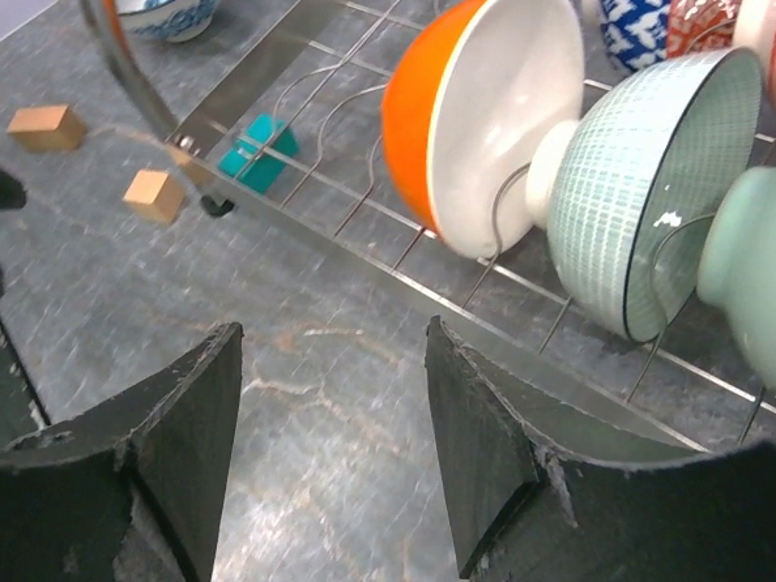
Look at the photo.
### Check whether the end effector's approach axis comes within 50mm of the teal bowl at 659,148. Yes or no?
no

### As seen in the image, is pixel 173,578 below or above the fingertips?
Pixel 173,578 appears below the fingertips in the image.

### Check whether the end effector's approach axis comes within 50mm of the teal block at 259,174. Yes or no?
no

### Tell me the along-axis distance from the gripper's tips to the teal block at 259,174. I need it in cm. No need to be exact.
20cm along the approach axis.

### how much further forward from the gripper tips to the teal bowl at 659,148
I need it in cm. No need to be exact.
Roughly 6cm ahead of the tips.

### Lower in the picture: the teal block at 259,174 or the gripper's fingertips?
In the picture, the gripper's fingertips appear lower than the teal block at 259,174.

